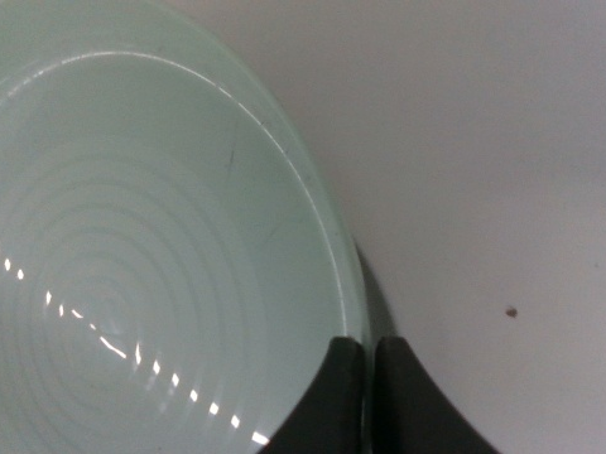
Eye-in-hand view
The actual distance between the green bowl seen at (124, 254) and the spot at (407, 308) is close to 93 millimeters.
The spot at (566, 334) and the spot at (525, 356) sit about 14 millimeters from each other.
In this image, the depth of the green bowl seen at (124, 254) is roughly 186 millimeters.
The Euclidean distance from the spot at (594, 39) to the spot at (429, 284) measures 92 millimeters.
The distance from the camera to the spot at (525, 356) is 175 millimeters.
